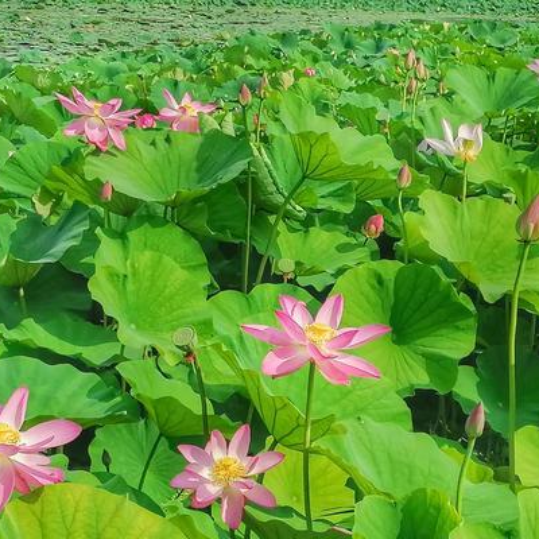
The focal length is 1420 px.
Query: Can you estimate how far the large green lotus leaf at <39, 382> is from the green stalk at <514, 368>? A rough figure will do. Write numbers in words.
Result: Seventy-seven centimetres.
